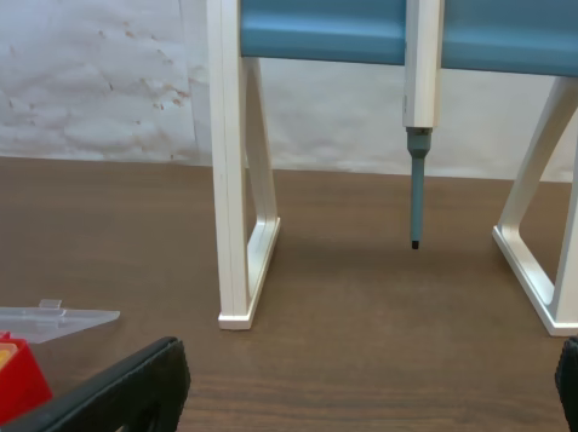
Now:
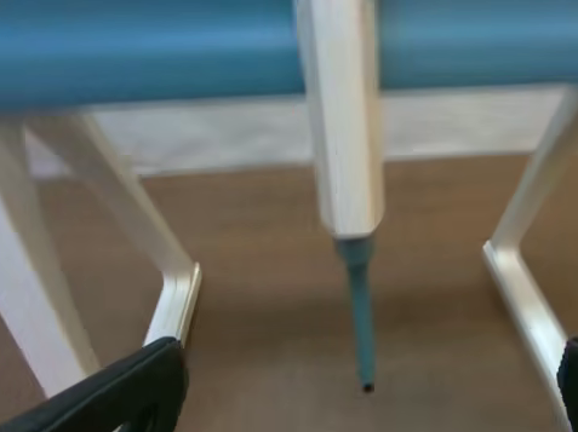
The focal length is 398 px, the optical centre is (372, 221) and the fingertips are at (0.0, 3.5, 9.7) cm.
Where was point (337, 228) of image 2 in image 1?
[414, 123]
